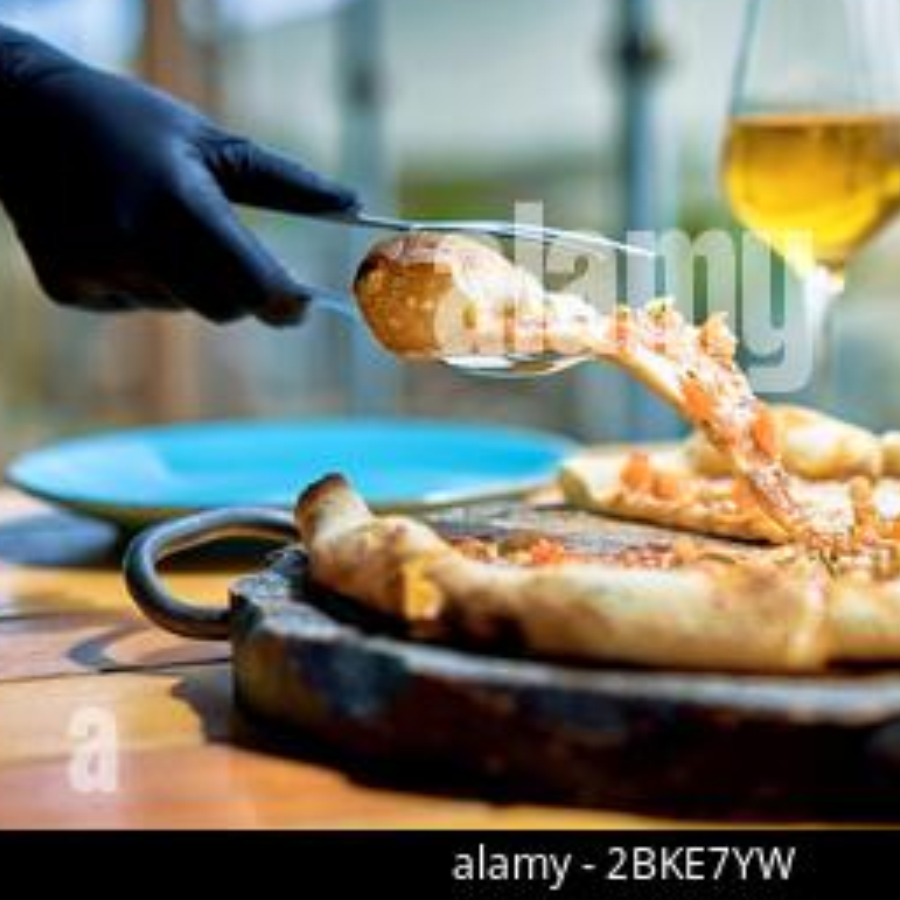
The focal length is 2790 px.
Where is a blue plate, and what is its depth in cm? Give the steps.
Location: (288, 464)
Edges: (8, 478), (569, 450)
Size in the image = sqrt((569 - 8)^2 + (478 - 450)^2) = 562 px
Actual size: about 25.8 cm
Depth = focal length * actual size / size in the image = 2790 * 25.8 / 562 = 128.1 cm
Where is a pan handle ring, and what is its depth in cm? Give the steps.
Location: (190, 541)
Edges: (138, 607), (271, 509)
Size in the image = sqrt((271 - 138)^2 + (607 - 509)^2) = 165 px
Actual size: about 5.5 cm
Depth = focal length * actual size / size in the image = 2790 * 5.5 / 165 = 93.0 cm
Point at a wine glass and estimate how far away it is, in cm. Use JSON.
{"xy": [821, 124], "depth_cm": 119.4}
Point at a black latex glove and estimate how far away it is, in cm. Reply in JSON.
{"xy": [85, 166], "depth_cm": 102.8}
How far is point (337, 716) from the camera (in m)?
0.832
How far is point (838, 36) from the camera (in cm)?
120.2
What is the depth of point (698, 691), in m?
0.785
